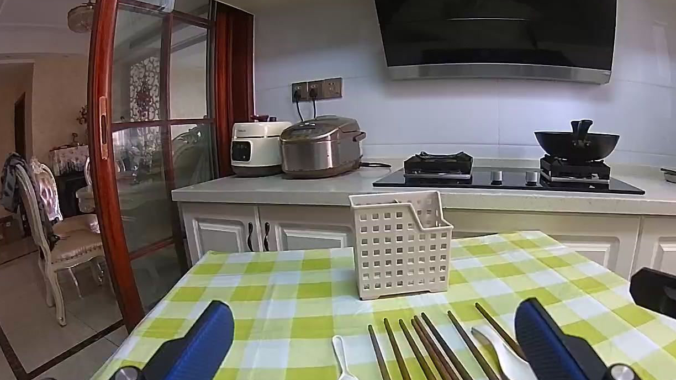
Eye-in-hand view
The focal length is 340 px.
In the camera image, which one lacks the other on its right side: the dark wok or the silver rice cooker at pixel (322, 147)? The dark wok
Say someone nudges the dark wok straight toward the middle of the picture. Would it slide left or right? Left
